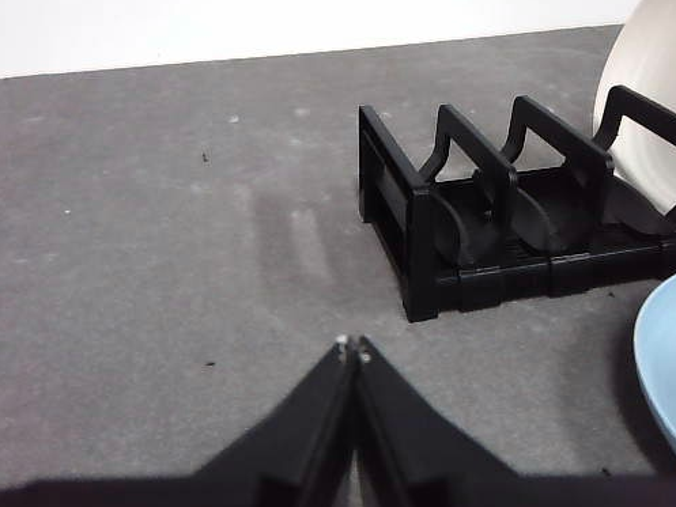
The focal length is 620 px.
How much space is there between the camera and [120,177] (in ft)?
1.564

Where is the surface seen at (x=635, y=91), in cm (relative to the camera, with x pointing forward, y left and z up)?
(41.7, -20.4, 11.1)

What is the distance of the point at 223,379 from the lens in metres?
0.295

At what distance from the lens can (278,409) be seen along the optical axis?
0.098 metres

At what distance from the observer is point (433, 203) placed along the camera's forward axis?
0.290 m

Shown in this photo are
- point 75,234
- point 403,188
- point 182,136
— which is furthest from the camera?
point 182,136

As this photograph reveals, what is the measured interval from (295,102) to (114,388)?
1.251 ft

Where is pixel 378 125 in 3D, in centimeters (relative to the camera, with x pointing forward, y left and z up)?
(35.7, -2.4, 7.5)

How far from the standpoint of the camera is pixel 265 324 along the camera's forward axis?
12.89 inches

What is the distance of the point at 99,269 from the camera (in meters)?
0.372

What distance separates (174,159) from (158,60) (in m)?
0.275

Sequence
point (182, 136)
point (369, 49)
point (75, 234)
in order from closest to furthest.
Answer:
1. point (75, 234)
2. point (182, 136)
3. point (369, 49)

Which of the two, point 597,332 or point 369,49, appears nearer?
point 597,332

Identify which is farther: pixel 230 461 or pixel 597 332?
pixel 597 332

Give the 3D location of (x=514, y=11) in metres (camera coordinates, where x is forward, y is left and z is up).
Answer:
(0.773, -0.225, 0.308)

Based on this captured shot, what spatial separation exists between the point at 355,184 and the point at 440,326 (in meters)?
0.170

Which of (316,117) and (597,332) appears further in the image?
(316,117)

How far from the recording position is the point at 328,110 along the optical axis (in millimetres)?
585

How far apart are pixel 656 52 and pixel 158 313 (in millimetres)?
362

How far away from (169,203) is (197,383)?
0.608 ft

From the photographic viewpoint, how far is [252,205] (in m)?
0.435

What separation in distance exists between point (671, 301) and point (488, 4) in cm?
57.1

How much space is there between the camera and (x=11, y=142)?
1.769 ft
